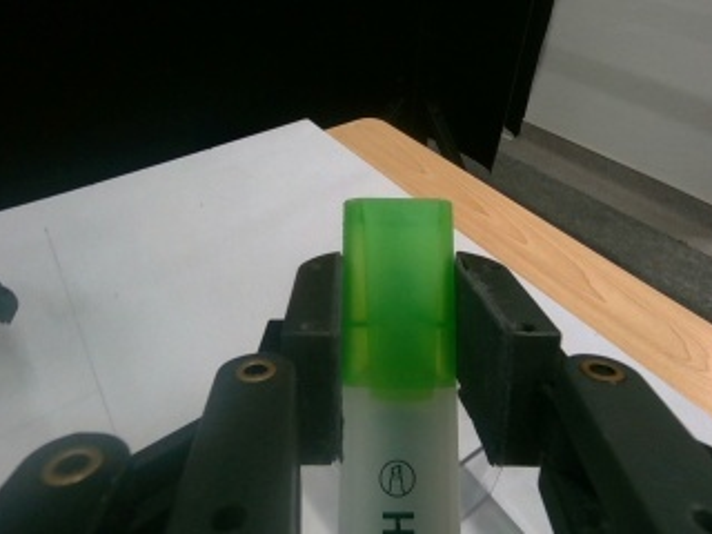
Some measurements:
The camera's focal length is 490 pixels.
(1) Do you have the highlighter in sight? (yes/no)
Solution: yes
